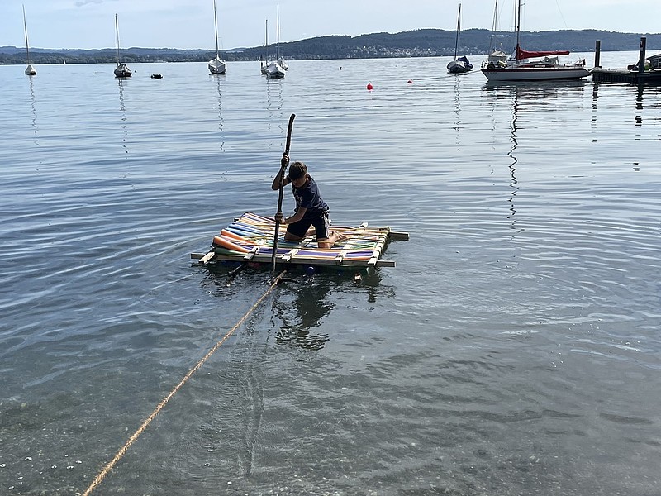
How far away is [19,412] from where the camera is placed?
732 centimetres

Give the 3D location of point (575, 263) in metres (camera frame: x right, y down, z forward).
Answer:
(4.27, 0.27, 11.66)

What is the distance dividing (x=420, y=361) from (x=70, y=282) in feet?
21.0

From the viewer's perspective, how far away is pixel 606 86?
61656 millimetres

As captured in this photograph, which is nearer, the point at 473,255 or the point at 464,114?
the point at 473,255

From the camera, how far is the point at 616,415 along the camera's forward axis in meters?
7.04

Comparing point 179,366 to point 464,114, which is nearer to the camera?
point 179,366

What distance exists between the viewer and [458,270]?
11.5 metres

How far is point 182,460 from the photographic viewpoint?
648 centimetres

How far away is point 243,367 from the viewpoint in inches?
325

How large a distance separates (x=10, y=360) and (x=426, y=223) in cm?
907

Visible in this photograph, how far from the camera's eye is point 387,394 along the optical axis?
296 inches

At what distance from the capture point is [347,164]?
23156mm

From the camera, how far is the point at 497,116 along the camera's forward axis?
38312 mm

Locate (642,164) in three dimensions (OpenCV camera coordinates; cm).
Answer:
(998, -266, 2141)

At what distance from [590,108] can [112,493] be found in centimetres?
4083

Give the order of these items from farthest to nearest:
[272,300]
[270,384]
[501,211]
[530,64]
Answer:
[530,64] → [501,211] → [272,300] → [270,384]

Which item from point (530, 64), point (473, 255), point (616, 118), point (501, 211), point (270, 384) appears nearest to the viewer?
point (270, 384)

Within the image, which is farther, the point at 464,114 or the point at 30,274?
the point at 464,114

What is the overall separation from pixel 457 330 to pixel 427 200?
8259mm

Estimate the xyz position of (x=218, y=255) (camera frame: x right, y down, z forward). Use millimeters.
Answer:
(-1950, 122, 11656)

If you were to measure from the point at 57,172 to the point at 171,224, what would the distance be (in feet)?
31.1

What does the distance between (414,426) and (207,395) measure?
2363 millimetres
